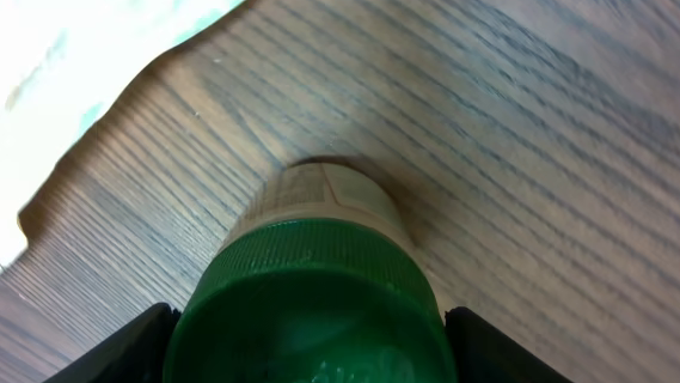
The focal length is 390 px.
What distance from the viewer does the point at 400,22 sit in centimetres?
14.3

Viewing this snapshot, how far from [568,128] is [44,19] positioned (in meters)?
0.190

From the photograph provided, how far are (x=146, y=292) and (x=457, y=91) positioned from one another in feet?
0.564

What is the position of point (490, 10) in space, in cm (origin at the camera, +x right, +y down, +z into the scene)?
(5.3, -6.4, 13.8)

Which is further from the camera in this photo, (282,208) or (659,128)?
(659,128)

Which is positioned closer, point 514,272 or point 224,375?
point 224,375

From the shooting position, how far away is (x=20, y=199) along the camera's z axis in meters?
0.163

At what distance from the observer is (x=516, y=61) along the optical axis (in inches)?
5.59

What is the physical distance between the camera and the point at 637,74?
139 mm

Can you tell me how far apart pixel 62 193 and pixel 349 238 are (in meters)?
0.166

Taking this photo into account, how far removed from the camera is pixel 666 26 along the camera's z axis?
13.4 centimetres

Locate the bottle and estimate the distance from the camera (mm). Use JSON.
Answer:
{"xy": [314, 317], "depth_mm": 77}

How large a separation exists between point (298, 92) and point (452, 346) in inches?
4.22

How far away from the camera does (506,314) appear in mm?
169

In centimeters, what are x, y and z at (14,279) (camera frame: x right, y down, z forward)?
(-17.5, 4.7, 19.9)

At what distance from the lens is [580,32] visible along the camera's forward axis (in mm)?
137

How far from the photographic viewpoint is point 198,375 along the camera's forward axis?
7.8 cm

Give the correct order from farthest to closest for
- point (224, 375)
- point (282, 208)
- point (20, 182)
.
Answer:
point (20, 182)
point (282, 208)
point (224, 375)
